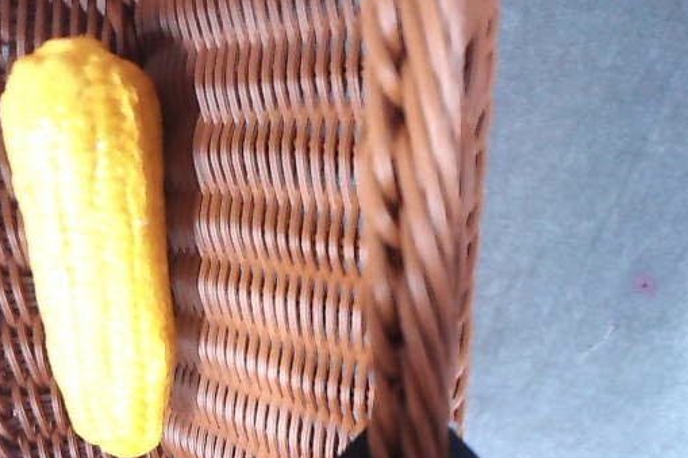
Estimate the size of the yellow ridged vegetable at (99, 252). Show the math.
Real size ~ 14.3 cm
Edges: (69, 40), (129, 456)
Size in the image = sqrt((129 - 69)**2 + (456 - 40)**2) = 420 px
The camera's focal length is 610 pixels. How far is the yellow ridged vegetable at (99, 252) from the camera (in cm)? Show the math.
Depth = focal length * real size / size in the image = 610 * 14.3 / 420 = 20.8 cm
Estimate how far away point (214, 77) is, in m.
0.199
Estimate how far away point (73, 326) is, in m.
0.209
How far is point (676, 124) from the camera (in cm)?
28.7
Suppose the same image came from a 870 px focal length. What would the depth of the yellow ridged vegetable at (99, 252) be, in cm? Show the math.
Depth = focal length * real size / size in the image = 870 * 14.3 / 420 = 29.6 cm
